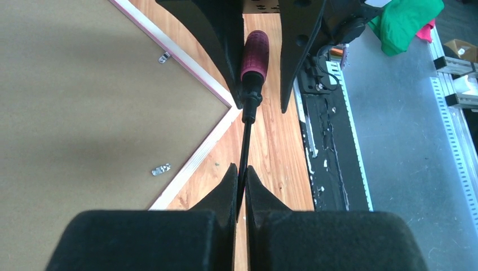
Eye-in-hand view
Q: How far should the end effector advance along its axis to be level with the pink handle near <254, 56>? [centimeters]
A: roughly 7.7 cm
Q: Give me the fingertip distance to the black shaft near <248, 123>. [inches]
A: roughly 1.1 in
